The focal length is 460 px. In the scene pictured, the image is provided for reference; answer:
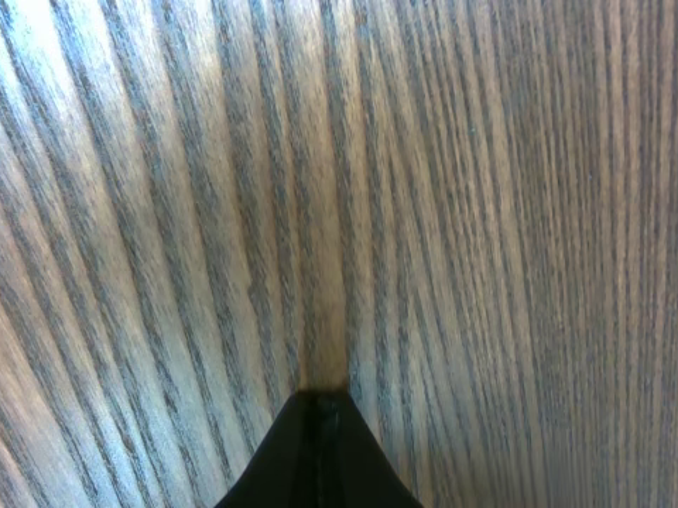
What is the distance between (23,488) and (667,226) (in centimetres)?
14.4

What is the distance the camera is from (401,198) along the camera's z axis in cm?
8.1

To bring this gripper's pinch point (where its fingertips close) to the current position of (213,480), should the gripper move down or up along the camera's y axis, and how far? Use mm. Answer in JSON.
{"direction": "down", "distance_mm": 17}

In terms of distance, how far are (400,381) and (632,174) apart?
0.058 meters

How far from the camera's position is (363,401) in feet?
0.318

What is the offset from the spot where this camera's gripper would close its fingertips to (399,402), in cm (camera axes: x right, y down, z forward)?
(1.7, -0.2, 0.3)

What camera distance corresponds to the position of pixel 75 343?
8.6 centimetres

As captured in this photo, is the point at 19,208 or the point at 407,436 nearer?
the point at 19,208

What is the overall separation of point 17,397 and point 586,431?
12.3 centimetres

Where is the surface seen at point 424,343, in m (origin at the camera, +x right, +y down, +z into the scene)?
(0.017, 0.018, 0.093)

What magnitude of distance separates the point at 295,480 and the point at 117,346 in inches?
1.80

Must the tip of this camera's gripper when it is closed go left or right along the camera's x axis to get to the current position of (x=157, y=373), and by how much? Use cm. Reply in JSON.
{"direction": "left", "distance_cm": 3.2}

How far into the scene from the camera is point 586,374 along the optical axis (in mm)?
99

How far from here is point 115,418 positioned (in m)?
0.093

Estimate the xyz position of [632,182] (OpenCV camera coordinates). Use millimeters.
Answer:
(53, -13, 84)

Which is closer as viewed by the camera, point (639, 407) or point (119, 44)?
point (119, 44)

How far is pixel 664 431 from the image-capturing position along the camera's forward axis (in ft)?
0.354

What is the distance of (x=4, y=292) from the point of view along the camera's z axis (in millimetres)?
81

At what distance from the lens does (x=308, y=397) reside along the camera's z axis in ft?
0.310

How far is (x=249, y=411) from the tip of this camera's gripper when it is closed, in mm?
14

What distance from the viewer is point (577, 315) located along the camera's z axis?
9.3cm

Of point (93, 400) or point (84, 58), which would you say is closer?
point (84, 58)

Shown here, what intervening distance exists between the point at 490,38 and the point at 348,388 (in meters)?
0.069

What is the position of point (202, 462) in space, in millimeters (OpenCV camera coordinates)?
(-30, 46, 99)

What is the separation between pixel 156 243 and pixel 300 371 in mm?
38
